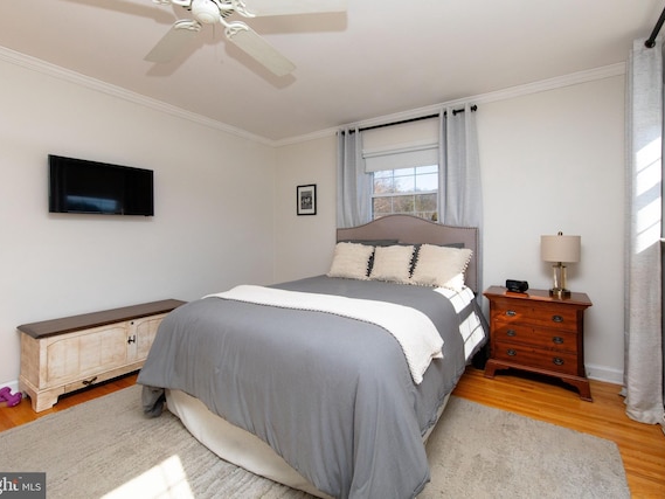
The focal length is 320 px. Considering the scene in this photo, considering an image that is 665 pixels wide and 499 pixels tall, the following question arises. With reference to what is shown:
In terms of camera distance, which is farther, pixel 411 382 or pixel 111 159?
pixel 111 159

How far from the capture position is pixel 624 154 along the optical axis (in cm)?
253

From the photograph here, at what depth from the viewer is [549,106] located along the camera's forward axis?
9.43 ft

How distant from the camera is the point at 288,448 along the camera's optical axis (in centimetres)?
136

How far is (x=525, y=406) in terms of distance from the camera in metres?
2.27

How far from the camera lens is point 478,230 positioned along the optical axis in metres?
3.13

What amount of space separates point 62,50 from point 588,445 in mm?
4398

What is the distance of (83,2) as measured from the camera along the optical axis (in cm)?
193

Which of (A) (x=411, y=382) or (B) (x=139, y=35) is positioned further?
(B) (x=139, y=35)

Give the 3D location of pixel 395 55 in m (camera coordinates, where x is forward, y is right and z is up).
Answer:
(2.47, 0.49, 1.50)

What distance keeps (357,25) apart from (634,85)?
1937 millimetres

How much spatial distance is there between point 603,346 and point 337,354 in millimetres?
2688

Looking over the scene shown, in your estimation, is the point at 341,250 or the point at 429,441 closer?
the point at 429,441

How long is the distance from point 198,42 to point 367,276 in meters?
2.33

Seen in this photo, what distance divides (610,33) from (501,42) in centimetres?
71

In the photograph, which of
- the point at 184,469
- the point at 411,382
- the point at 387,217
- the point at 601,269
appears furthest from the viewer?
the point at 387,217

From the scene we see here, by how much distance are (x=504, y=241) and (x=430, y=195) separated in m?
0.91

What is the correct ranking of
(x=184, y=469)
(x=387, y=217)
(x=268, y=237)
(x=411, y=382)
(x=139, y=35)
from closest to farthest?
(x=411, y=382) < (x=184, y=469) < (x=139, y=35) < (x=387, y=217) < (x=268, y=237)

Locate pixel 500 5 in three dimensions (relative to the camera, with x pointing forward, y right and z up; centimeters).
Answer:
(193, 103, 148)

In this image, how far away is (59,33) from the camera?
7.32 ft

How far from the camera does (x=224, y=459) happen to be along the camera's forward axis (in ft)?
5.73

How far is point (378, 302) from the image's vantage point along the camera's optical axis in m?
1.97

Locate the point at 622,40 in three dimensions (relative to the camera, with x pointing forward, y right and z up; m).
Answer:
(2.26, 2.08, 1.50)
